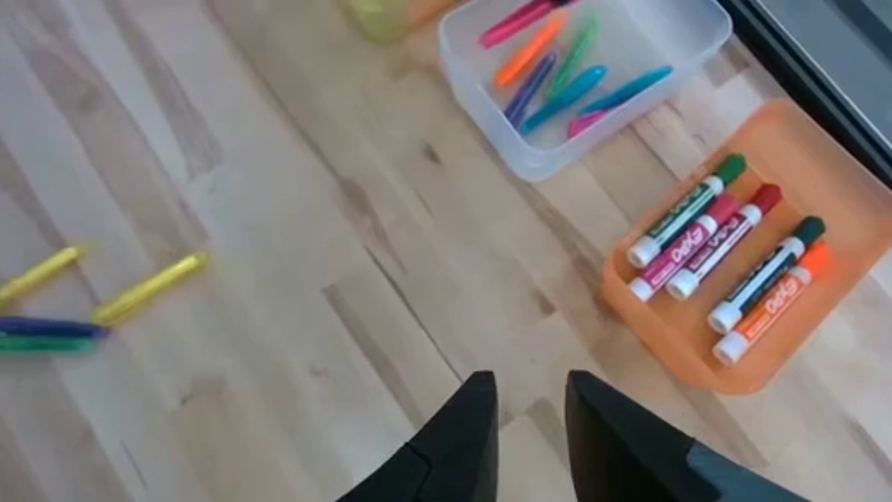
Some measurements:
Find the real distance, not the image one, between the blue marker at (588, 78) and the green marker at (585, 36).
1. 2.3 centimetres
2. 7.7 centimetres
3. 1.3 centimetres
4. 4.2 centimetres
4
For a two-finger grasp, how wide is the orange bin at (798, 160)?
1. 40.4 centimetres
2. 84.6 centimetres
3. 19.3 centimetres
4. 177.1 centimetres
3
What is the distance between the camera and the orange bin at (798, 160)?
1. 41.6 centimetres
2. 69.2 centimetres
1
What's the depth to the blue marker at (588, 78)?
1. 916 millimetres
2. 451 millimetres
2
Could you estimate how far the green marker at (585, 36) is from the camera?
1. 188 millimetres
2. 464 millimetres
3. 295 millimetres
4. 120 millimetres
2
